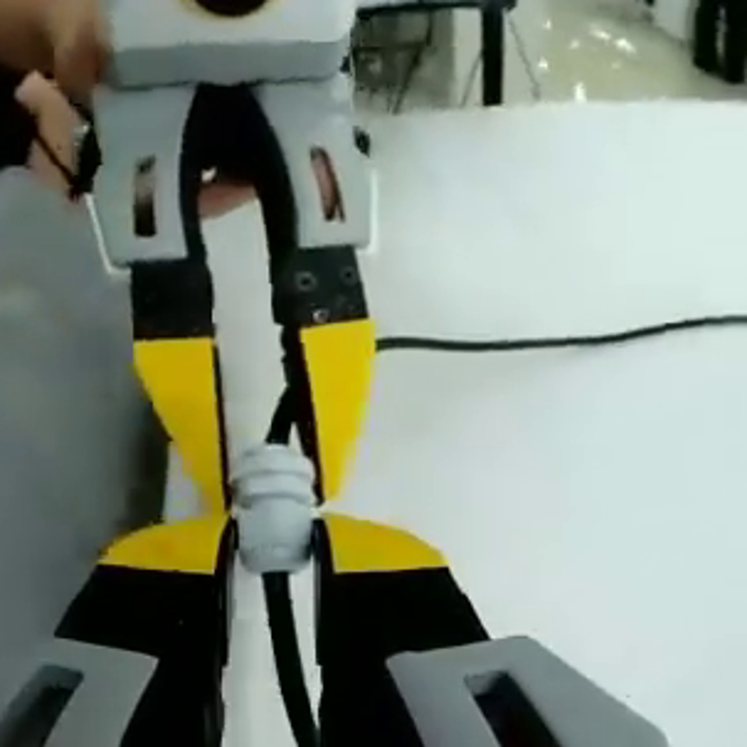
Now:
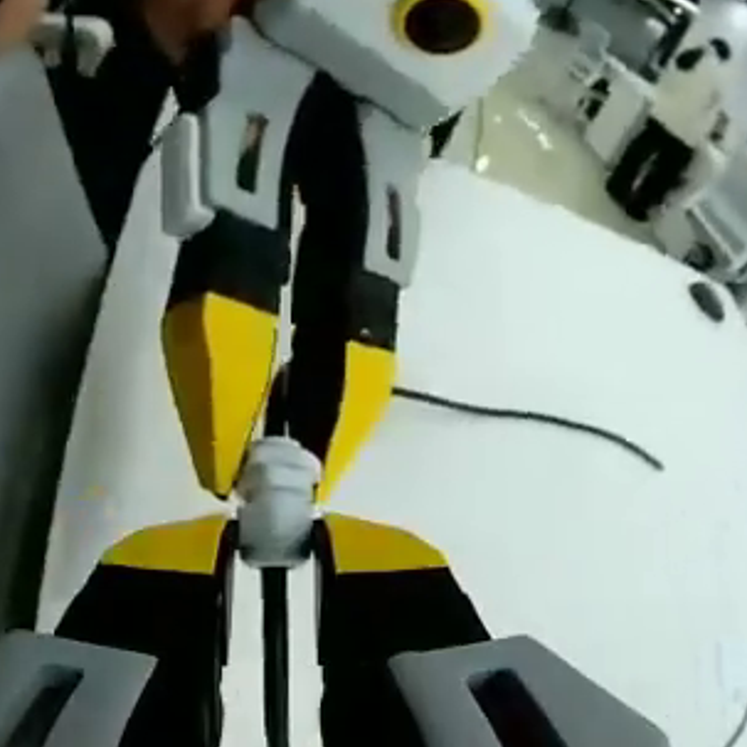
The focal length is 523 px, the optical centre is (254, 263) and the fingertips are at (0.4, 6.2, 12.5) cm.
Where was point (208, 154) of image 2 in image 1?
[104, 219]
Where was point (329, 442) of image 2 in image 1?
[317, 440]
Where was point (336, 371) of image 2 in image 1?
[302, 364]
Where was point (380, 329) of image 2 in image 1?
[337, 303]
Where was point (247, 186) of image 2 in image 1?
[147, 230]
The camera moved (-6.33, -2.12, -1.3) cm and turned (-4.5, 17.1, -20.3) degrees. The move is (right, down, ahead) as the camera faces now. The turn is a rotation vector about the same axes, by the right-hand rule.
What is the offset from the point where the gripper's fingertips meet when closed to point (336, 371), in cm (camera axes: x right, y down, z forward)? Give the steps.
In image 1: (302, 364)
Lens distortion: small
Without the rotation = (302, 364) rotated by (4.5, -17.1, 20.3) degrees = (116, 307)
Shift in x = 116 - 336 = -220 px
Pixels from centre = 116 - 254 = -138 px
Depth = (focal length * move right - pixels from centre * move ahead) / shift = (523 * (-6.33) - (-138) * (-1.3)) / (-220) = (-3310.59 - 179.4) / (-220) = -3489.99 / (-220) = 15.9 cm
Right of the camera ~ 2.6 cm
Down from the camera ~ 3.4 cm
Offset = (right, down, depth) - fingertips = (2.6, 3.4, 15.9) - (0.4, 6.2, 12.5) = (2.2, -2.8, 3.4) cm
Between the fingers? no
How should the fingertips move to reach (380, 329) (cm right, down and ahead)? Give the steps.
In image 1: (337, 303)
Lens distortion: small
Without the rotation = (337, 303) rotated by (4.5, -17.1, 20.3) degrees = (171, 261)
Shift in x = 171 - 380 = -209 px
Pixels from centre = 171 - 254 = -83 px
Depth = (focal length * move right - pixels from centre * move ahead) / shift = (523 * (-6.33) - (-83) * (-1.3)) / (-209) = (-3310.59 - 107.9) / (-209) = -3418.49 / (-209) = 16.4 cm
Right of the camera ~ 4.1 cm
Down from the camera ~ 2.1 cm
Offset = (right, down, depth) - fingertips = (4.1, 2.1, 16.4) - (0.4, 6.2, 12.5) = (3.7, -4.1, 3.9) cm
Between the fingers? no
